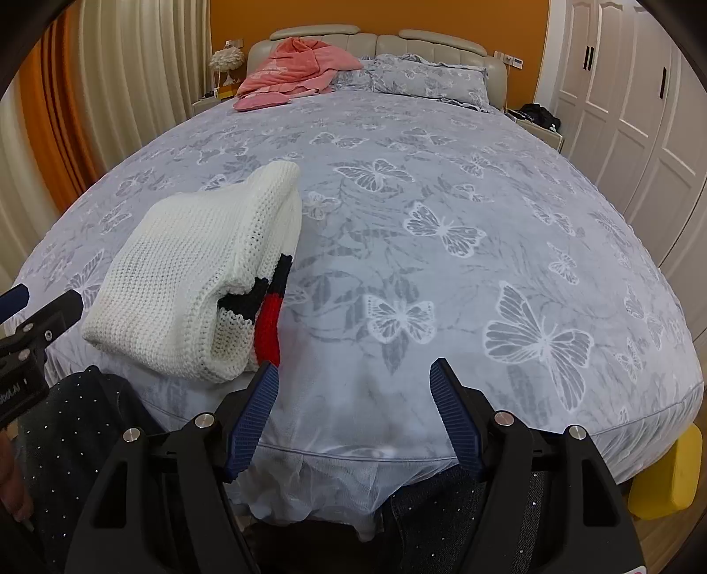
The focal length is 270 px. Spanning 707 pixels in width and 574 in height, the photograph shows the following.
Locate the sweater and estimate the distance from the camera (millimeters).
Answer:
(195, 283), 186 millimeters

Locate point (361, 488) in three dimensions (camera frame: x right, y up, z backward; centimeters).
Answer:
(0.5, -14.7, -17.5)

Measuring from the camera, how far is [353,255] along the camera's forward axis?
0.307 metres

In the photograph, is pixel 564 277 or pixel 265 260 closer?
pixel 265 260

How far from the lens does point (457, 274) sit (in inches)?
11.63

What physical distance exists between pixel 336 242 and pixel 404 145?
0.403 metres

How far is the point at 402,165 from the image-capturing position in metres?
0.482

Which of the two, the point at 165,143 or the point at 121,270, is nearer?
the point at 121,270

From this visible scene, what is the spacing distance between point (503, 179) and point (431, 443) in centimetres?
54.7

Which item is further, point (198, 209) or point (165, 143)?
point (165, 143)

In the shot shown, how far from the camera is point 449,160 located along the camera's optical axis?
0.524m

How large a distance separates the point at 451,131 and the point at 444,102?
698mm

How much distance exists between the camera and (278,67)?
1097 mm

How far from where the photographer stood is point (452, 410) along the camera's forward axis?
0.294 feet

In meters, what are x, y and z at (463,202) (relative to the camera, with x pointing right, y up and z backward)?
(0.176, 0.154, -0.401)

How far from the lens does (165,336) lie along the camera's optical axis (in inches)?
6.86

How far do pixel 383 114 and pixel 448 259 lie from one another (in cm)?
76.4

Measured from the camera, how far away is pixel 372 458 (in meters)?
0.179
